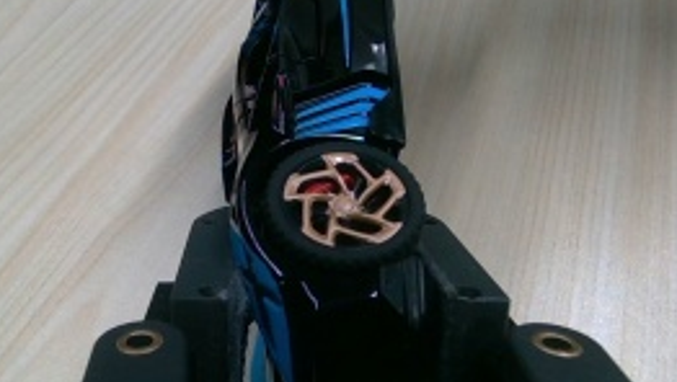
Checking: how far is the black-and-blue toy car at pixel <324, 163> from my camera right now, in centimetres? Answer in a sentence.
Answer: From the viewpoint of this photo, the black-and-blue toy car at pixel <324, 163> is 7.4 cm away.
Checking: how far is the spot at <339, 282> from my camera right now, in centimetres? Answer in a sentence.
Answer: From the viewpoint of this photo, the spot at <339, 282> is 7.0 cm away.
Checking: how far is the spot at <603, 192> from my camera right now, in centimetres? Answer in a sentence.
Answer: From the viewpoint of this photo, the spot at <603, 192> is 16.6 cm away.
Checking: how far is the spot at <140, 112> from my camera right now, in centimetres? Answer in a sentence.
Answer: From the viewpoint of this photo, the spot at <140, 112> is 18.8 cm away.
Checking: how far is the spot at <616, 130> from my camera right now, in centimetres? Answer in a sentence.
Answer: From the viewpoint of this photo, the spot at <616, 130> is 18.3 cm away.
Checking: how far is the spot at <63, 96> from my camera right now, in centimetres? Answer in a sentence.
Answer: From the viewpoint of this photo, the spot at <63, 96> is 19.3 cm away.
